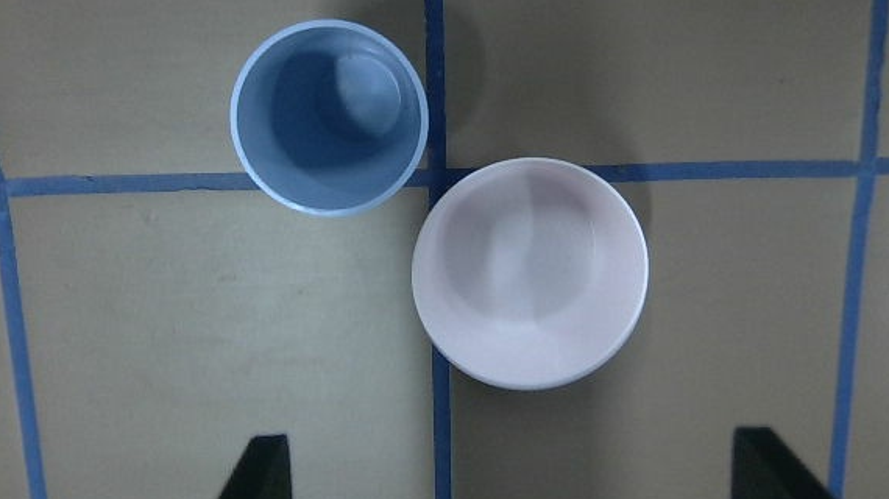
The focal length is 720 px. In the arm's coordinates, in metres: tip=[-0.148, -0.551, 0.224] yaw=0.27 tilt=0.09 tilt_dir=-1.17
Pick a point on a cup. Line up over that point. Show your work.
Cup: pixel (329, 109)
Going straight down, the gripper lands at: (467, 205)
Error right in the picture ~ -0.074 m
Error up in the picture ~ 0.053 m
Picture right, in the arm's axes = (cos(yaw), sin(yaw)) = (cos(0.27), sin(0.27)) = (0.964, 0.267)
Picture up, in the arm's axes = (-sin(yaw), cos(yaw)) = (-0.267, 0.964)
Move = error right * picture right + error up * picture up = -0.074 * (0.964, 0.267) + 0.053 * (-0.267, 0.964) = (-0.085, 0.031) m
Target = tip + move = (-0.148, -0.551) + (-0.085, 0.031) = (-0.233, -0.520) m
Length of the move = sqrt((-0.085)**2 + 0.031**2) = 0.090 m
Lined up before the move (within 0.02 m)? 0.090 >= 0.02, so no
